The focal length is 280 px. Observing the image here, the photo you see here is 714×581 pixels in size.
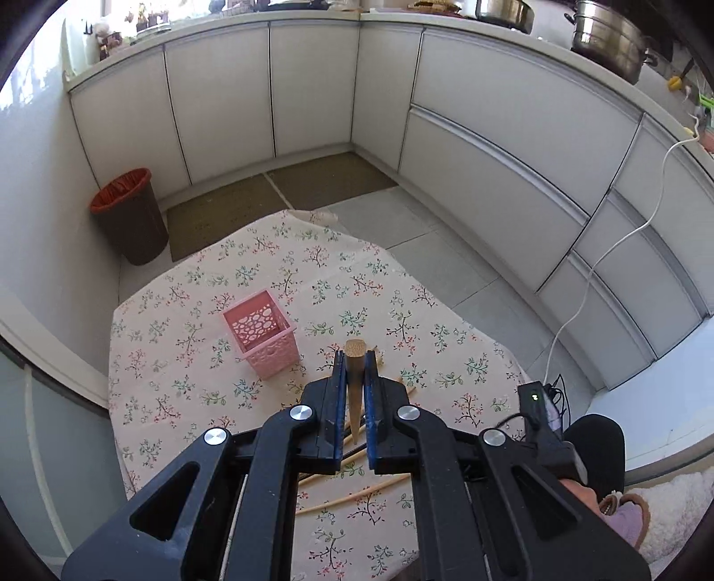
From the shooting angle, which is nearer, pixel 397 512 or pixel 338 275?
pixel 397 512

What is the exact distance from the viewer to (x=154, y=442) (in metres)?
0.285

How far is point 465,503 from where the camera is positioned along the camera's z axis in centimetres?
4.4

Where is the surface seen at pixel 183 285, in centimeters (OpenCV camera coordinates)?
(-33.2, -1.4, 44.9)

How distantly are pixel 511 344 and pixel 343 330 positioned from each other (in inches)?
22.99

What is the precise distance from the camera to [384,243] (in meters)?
0.939

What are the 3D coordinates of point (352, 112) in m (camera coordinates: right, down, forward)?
(-0.025, -0.875, 1.129)

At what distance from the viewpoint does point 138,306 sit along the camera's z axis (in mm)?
414

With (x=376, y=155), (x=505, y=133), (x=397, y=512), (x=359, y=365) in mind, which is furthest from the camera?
(x=376, y=155)

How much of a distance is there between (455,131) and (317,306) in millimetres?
723

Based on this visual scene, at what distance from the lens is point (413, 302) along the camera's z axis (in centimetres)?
47.5

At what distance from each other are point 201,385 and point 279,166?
112.5 cm

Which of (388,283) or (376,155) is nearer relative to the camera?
(388,283)

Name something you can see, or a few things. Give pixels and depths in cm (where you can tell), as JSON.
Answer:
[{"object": "pink perforated holder", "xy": [263, 333]}, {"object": "floral tablecloth", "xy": [187, 384], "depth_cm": 35.1}, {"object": "wooden chopstick", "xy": [355, 384]}, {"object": "red liner", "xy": [122, 191]}]

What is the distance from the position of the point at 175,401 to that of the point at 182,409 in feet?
0.064

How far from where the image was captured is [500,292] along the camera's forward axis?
85.3 cm

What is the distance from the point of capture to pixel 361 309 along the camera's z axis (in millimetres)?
461

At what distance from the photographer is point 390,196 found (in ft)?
3.666
